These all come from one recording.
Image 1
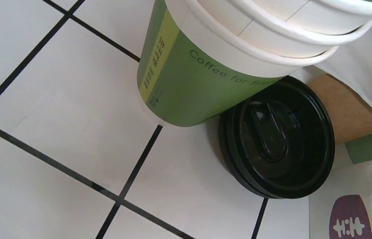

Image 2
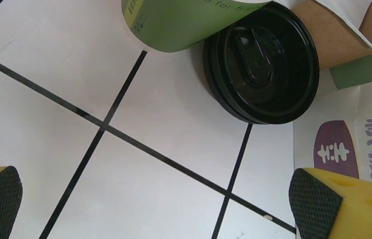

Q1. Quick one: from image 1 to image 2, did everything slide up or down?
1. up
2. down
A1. 1.

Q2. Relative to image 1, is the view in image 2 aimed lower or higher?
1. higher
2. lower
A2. 2.

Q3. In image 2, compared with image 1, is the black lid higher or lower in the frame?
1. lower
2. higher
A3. 2.

